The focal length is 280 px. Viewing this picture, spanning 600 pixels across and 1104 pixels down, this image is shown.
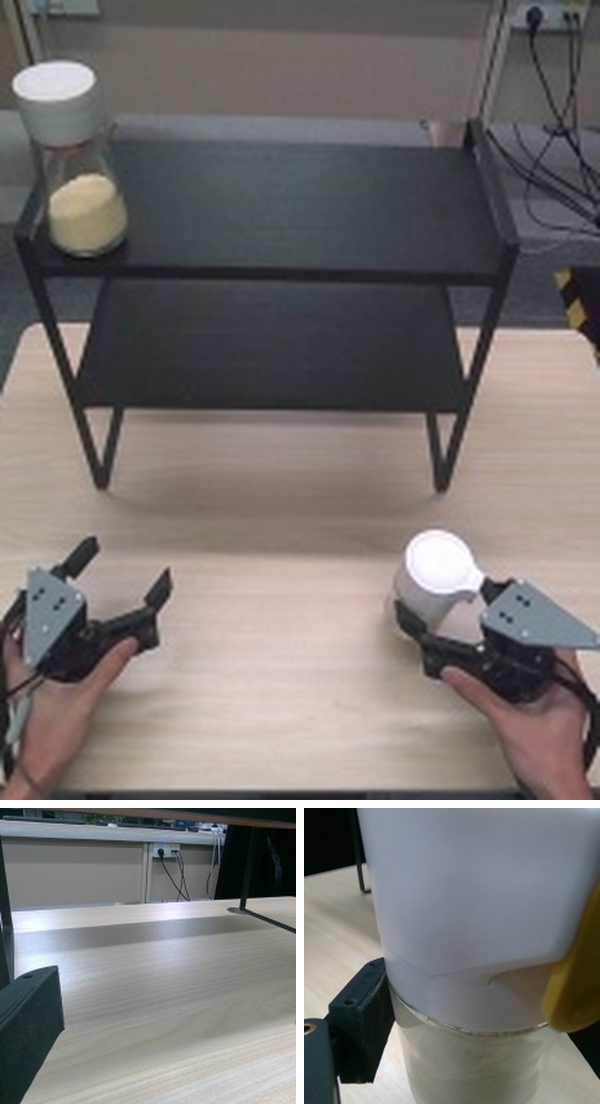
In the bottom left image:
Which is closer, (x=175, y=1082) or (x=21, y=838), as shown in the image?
(x=175, y=1082)

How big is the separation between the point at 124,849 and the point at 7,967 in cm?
130.8

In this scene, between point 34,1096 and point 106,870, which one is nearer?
point 34,1096

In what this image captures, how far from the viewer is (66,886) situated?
1.373m

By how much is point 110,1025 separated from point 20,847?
1274mm

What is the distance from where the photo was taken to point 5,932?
34.5cm

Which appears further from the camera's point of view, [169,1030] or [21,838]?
[21,838]

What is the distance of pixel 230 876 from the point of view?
1.424 m

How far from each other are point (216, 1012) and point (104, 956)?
14.5 cm

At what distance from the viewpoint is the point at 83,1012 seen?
0.708 feet

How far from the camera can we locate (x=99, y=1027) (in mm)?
201

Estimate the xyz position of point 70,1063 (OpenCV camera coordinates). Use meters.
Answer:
(-0.046, 0.064, 0.168)

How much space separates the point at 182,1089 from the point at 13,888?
135.9cm

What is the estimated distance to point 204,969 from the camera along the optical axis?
296 millimetres

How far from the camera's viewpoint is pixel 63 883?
1362 millimetres

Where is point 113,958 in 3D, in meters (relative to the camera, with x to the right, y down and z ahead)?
(-0.038, 0.003, 0.310)

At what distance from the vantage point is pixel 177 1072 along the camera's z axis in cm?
16.4

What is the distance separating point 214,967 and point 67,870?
121.1 cm

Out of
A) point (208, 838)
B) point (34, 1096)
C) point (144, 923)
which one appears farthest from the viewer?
point (208, 838)

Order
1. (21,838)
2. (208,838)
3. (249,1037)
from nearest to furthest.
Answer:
(249,1037)
(21,838)
(208,838)

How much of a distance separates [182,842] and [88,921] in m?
1.215

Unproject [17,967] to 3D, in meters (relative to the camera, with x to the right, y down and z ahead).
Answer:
(-0.128, 0.011, 0.279)

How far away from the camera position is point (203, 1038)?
0.193 m
